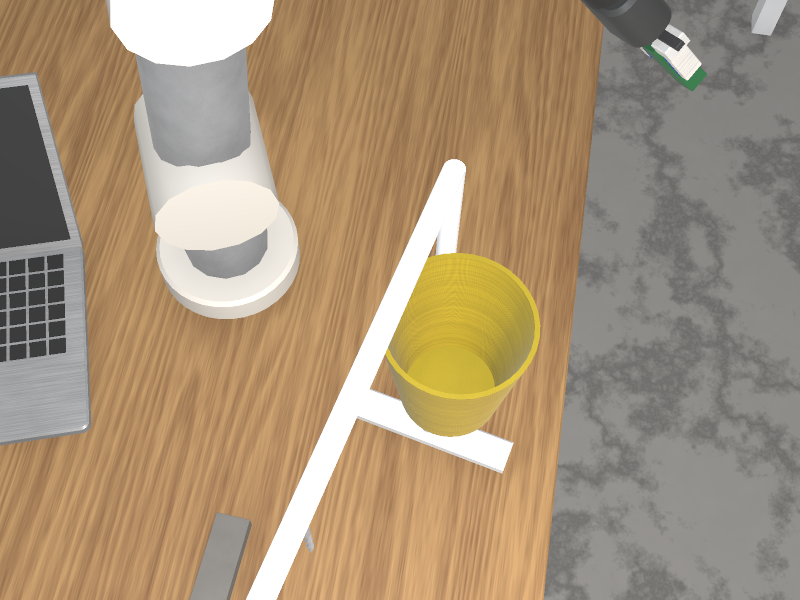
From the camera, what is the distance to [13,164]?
1.04 meters

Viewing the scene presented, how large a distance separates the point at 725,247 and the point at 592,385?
0.42 metres

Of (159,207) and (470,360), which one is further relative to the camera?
(159,207)

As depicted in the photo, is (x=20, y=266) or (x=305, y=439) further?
(x=20, y=266)

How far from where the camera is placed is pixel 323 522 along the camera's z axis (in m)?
0.98

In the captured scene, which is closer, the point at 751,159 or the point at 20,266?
the point at 20,266

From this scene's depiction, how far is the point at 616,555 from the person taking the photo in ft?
6.18

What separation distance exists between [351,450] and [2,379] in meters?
0.34

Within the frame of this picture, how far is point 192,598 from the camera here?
0.93 meters

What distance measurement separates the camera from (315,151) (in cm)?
116.7

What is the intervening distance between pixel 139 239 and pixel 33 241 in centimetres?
10.5

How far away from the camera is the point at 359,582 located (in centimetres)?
95.8

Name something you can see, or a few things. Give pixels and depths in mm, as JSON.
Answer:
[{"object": "cup", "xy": [462, 342], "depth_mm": 698}]

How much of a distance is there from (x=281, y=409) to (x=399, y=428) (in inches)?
4.59

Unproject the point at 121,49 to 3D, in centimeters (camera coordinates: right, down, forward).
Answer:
(-31.9, -28.7, 122.7)

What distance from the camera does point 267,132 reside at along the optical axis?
1177mm

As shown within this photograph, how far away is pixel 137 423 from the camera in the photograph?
1.02m

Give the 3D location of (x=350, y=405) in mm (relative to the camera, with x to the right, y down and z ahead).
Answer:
(-25, 54, 552)
